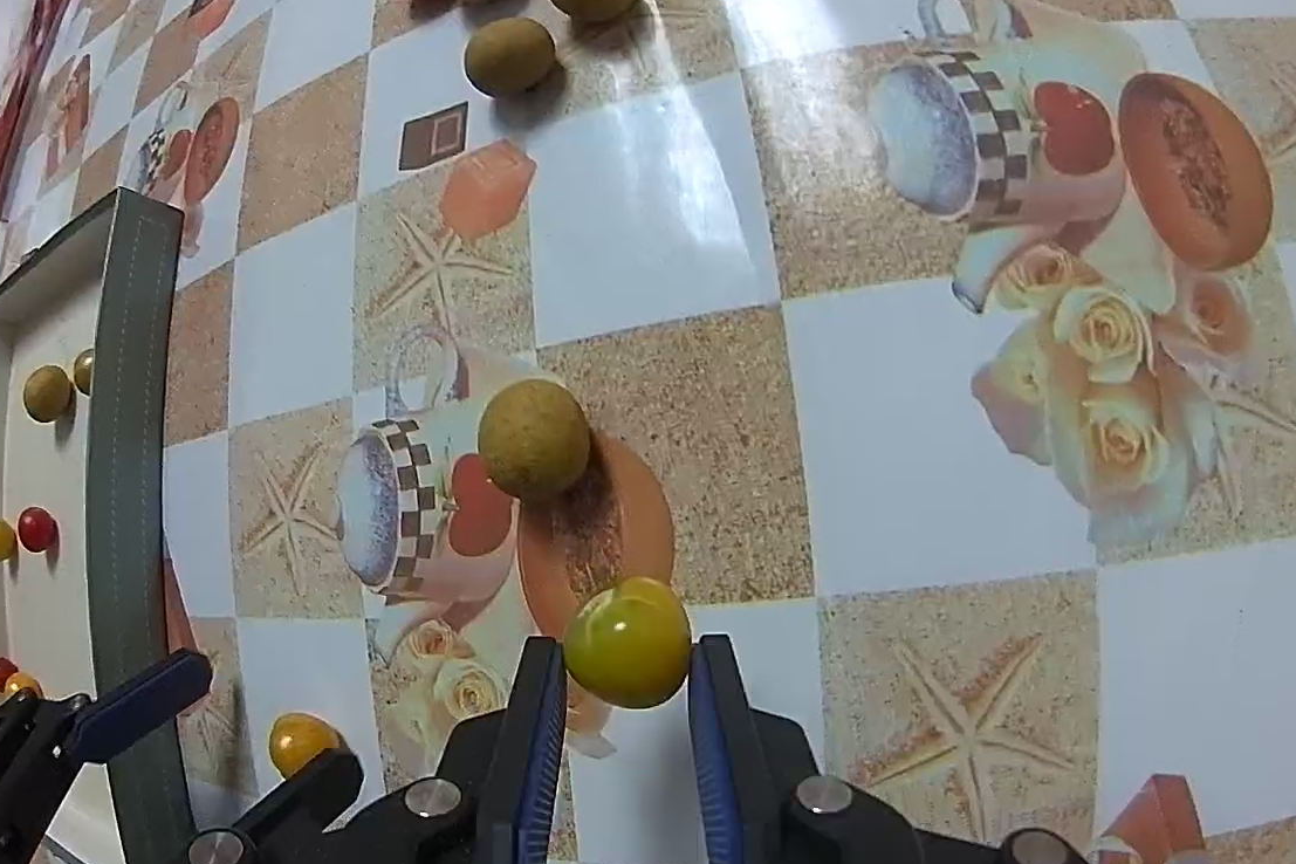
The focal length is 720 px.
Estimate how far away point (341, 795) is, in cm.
16.5
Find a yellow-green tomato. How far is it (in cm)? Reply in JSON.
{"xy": [630, 633], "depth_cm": 11.4}
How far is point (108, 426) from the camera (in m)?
0.217
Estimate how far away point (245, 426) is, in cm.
22.1
